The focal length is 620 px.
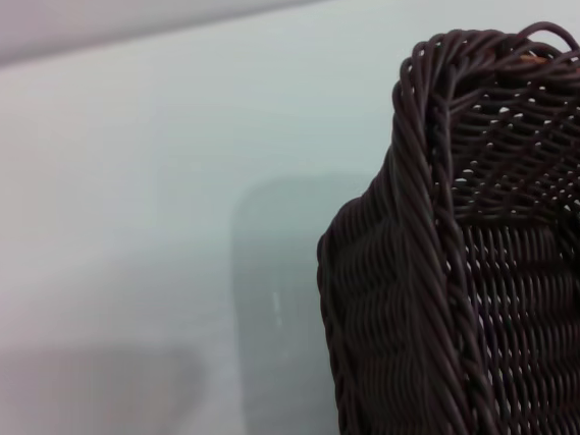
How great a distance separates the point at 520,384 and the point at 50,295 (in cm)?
24.5

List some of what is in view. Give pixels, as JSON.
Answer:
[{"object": "brown basket", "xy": [481, 271]}]

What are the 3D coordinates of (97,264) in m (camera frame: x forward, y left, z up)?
(0.327, 0.101, -0.025)

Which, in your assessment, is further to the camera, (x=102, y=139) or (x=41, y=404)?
(x=102, y=139)

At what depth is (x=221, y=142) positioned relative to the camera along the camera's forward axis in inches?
15.16

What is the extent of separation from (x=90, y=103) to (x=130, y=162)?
2.08 inches

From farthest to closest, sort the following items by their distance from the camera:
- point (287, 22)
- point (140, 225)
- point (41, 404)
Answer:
point (287, 22) > point (140, 225) > point (41, 404)

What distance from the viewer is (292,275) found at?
13.46 inches

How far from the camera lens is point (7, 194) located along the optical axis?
1.126 feet

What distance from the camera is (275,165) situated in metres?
0.38

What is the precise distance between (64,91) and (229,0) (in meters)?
0.14

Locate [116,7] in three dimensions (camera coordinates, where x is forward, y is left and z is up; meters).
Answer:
(0.416, 0.115, 0.140)

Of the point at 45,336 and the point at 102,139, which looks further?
the point at 102,139

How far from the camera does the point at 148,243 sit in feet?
1.11

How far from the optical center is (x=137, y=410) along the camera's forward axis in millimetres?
290

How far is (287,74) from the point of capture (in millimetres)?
426

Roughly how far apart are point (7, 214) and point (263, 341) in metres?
0.15

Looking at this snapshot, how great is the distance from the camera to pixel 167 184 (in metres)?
0.36
